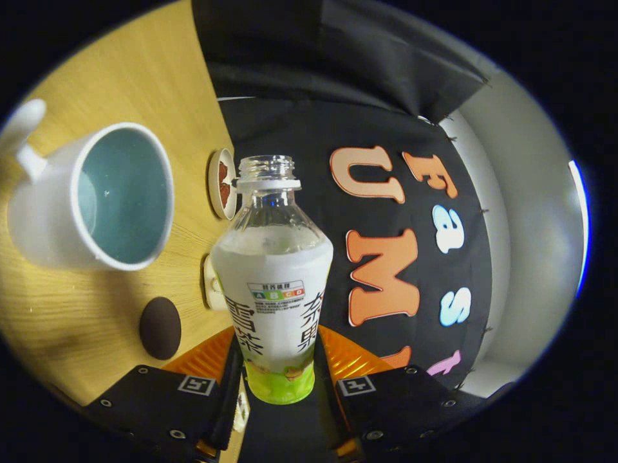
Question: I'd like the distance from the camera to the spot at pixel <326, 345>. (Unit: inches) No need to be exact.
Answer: Close to 4 in.

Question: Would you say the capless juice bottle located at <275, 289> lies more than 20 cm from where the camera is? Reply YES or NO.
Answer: NO.

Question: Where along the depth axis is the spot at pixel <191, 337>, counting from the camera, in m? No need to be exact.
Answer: Looks like 0.22 m.

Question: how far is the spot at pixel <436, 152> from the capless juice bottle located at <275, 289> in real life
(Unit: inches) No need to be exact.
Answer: The distance is about 52 in.

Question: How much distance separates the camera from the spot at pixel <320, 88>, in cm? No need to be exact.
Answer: It's 78 cm away.

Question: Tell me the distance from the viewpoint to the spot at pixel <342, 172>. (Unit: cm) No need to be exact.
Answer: 76 cm, roughly.

